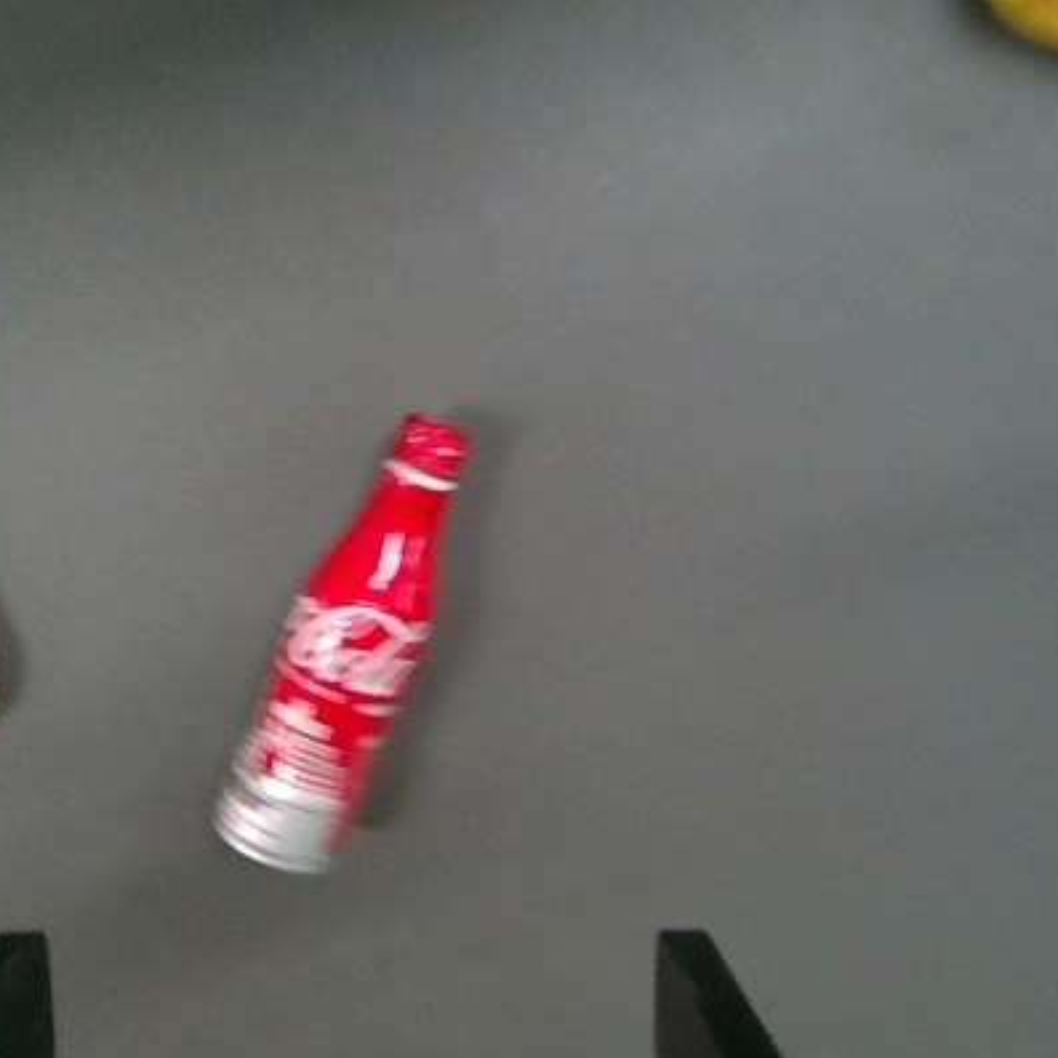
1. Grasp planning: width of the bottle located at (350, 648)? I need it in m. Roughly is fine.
0.05 m
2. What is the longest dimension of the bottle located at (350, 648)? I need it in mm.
188 mm
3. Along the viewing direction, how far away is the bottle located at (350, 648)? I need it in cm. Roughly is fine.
39 cm
